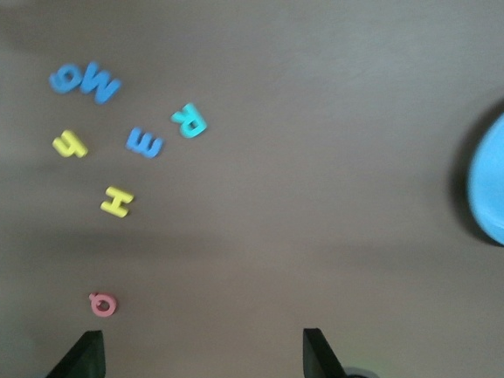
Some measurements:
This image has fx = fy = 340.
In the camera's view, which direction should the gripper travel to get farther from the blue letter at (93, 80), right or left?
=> Right.
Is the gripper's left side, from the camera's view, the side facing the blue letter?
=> Yes.
